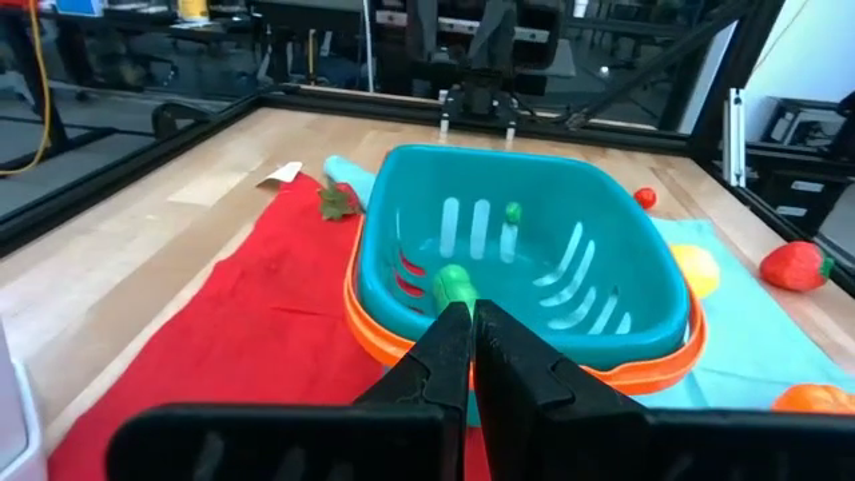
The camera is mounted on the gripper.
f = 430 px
- What is the lateral distance, with direction, from the gripper tips to the small teal plastic basket @ <571, 265> (centimeters)? Tell me briefly.
- Close to 9.9 cm to the right.
- What's the remaining forward stroke to the small teal plastic basket @ <571, 265> (centimeters)? Tell me briefly.
- 21.8 cm forward.
- Moving forward 30 cm along where it's aimed, does the hand stay short of the red cloth @ <257, 345>?
- no
- Left or right of the claw is the red cloth @ <257, 345>? Tell me briefly.
- My answer: left.
- Report the distance the strawberry @ <796, 266> lies ahead of the fingertips along the gripper's heading. I need it in centimeters. Tell me briefly.
- Approximately 24.7 cm.
- Find the left/right offset of the strawberry @ <796, 266> relative to the tips of the gripper. I need it in centimeters. Tell me briefly.
- 30.6 cm to the right, approximately.
